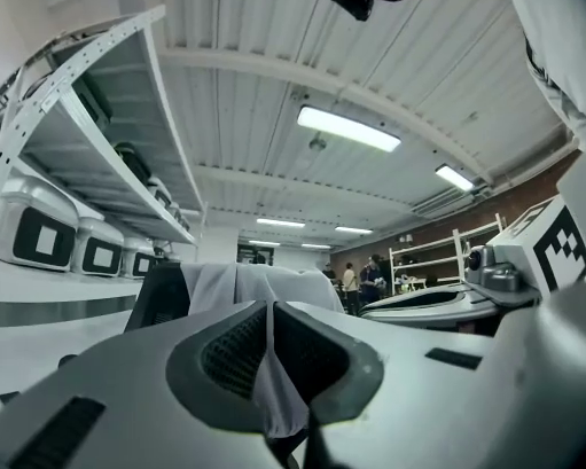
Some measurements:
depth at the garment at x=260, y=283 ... 0.6 feet
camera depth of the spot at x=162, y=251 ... 3.9 feet
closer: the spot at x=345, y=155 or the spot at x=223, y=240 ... the spot at x=345, y=155
